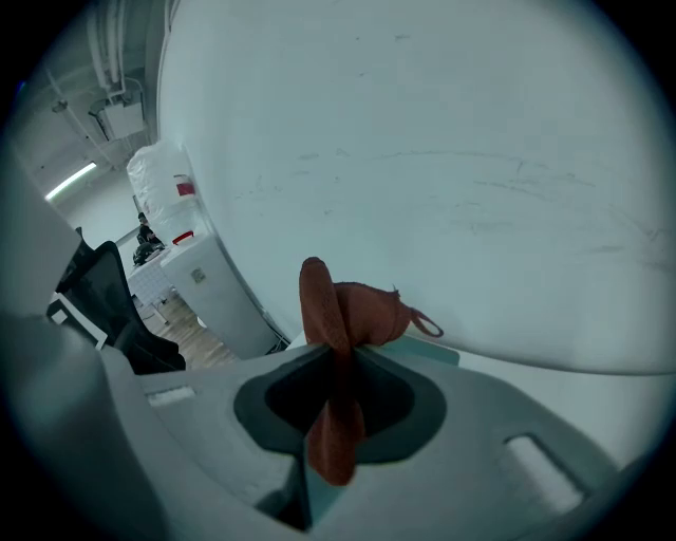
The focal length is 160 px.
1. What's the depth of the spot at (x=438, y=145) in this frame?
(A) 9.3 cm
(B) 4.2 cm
A
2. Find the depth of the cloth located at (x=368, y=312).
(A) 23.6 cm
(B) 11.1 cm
B
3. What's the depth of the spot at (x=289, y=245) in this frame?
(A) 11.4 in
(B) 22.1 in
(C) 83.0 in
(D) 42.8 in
A
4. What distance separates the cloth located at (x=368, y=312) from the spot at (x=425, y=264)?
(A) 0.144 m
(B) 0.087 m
B
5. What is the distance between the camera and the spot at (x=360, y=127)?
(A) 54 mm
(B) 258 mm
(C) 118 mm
C
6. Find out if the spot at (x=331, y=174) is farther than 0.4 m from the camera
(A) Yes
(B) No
B
